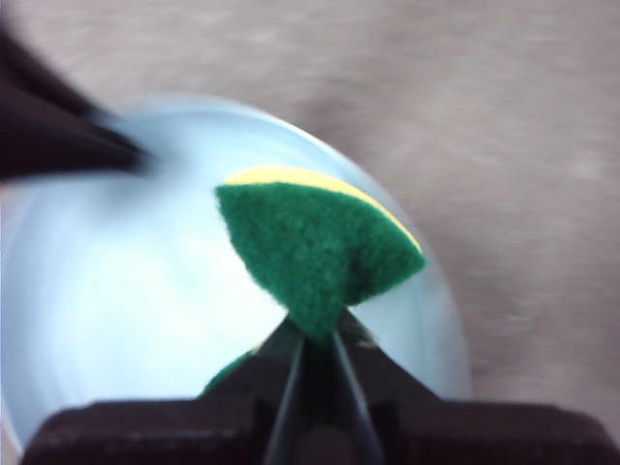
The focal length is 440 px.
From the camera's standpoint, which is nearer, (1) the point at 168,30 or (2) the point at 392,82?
(2) the point at 392,82

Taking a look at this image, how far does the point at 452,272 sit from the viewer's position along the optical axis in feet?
1.051

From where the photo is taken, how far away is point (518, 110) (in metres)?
0.366

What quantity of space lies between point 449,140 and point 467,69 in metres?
0.077

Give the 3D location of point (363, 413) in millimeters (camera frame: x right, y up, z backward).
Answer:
(8, -31, -75)

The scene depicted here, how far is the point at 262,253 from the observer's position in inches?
4.54

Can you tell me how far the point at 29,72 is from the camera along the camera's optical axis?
0.178 meters

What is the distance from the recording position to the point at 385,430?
63mm

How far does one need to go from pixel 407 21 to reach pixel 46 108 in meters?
0.351

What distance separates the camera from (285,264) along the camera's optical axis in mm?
113

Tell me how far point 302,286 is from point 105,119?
157mm

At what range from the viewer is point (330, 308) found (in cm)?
11.0

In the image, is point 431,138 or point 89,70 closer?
point 431,138

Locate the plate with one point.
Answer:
[115,291]

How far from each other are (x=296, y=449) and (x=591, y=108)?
1.224 ft

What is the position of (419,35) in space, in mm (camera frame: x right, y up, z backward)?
(96, 185, -413)

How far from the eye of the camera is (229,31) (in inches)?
17.79

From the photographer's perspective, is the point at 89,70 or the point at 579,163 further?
the point at 89,70
